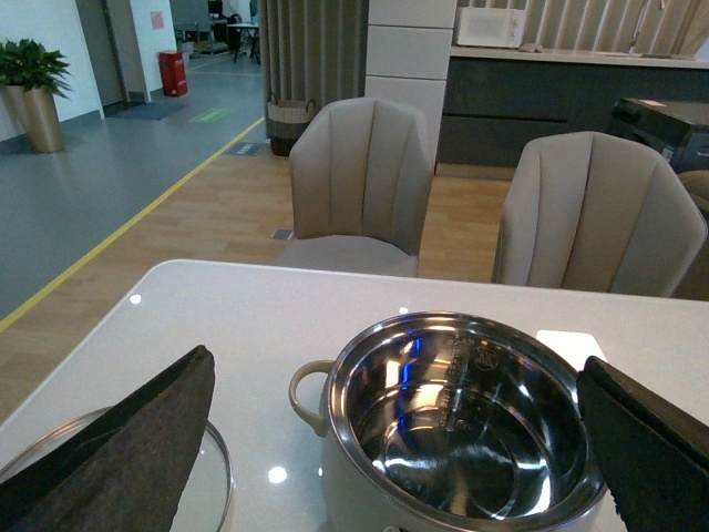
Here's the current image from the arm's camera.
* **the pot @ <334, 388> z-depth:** 38 centimeters.
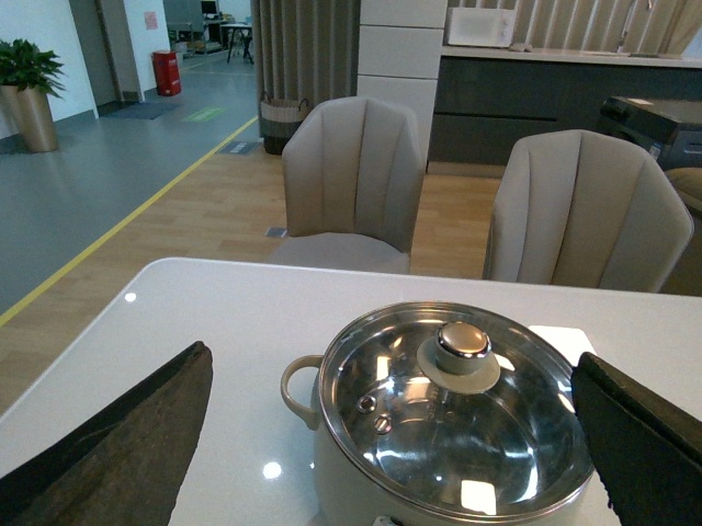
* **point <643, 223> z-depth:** 109 centimeters.
